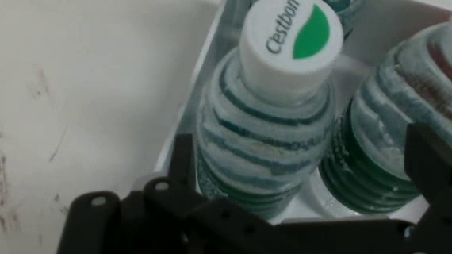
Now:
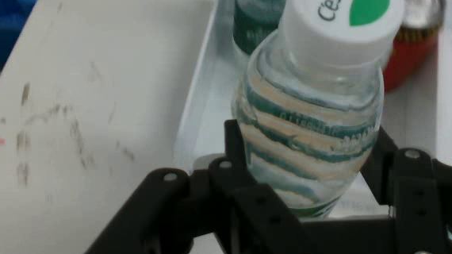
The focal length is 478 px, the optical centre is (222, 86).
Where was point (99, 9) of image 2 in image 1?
out of view
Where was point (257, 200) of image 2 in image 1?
on the gripper
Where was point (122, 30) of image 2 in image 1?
[90, 31]
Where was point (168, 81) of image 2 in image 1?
[143, 110]
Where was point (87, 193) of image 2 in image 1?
out of view
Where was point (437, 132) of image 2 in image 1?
out of view
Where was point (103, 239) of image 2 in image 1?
on the gripper
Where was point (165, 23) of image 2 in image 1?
[150, 28]
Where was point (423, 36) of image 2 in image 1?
out of view
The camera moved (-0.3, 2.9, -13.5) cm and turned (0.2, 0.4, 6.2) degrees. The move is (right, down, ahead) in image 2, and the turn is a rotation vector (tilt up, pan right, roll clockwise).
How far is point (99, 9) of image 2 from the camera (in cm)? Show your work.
Same point in image 1: out of view, so can't triangulate
Estimated depth ~ 51.1 cm
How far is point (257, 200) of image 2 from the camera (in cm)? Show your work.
Same point in image 1: it moves with the camera, so can't triangulate
Estimated depth ~ 11.6 cm
